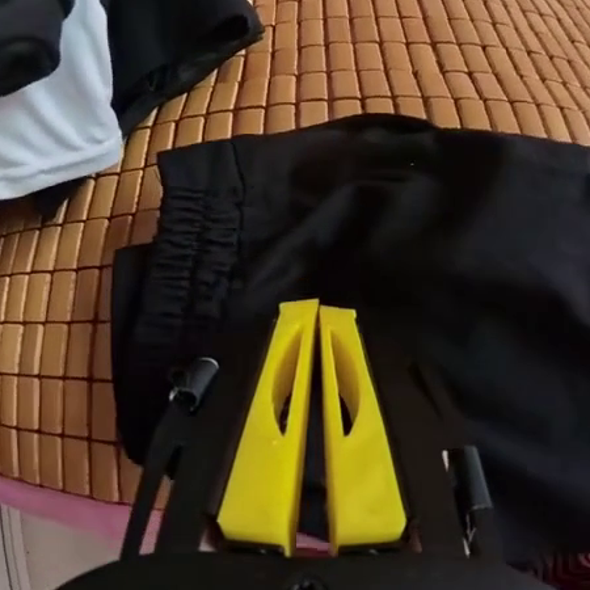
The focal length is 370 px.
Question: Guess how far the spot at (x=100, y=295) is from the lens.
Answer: About 27.9 centimetres.

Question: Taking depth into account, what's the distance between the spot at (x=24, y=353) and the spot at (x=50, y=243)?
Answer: About 10.1 centimetres.

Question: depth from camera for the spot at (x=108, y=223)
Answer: About 29.6 centimetres.

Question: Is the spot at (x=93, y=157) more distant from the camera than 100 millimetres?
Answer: Yes.

